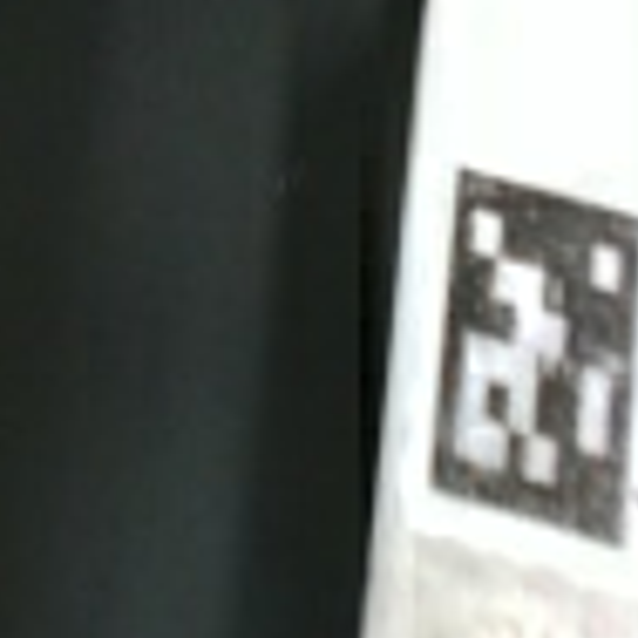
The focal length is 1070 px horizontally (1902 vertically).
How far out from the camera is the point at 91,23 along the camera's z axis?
0.146 m

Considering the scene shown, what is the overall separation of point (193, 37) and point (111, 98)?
0.039 ft

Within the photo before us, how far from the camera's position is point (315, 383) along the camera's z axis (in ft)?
0.457

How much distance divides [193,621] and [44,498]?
21mm

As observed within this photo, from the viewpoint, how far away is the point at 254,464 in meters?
0.138

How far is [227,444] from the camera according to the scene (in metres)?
0.138

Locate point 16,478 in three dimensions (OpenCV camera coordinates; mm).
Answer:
(-39, 12, 138)

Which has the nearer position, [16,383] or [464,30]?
[464,30]

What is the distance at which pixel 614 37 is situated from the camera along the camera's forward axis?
0.114m

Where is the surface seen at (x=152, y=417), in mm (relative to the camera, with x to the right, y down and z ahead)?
(-22, 7, 139)

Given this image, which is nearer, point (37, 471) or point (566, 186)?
point (566, 186)

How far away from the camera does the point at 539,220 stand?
0.111 metres

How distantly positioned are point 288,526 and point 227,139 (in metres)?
0.030

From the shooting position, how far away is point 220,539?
13.7 cm

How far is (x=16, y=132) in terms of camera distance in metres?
0.144

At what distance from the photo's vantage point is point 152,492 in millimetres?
138

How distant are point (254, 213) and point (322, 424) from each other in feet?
0.060

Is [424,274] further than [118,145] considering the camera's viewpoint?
No

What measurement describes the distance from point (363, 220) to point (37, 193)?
0.043 metres

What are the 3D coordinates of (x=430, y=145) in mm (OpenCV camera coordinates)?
(12, -10, 112)

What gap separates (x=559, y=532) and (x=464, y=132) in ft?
0.083
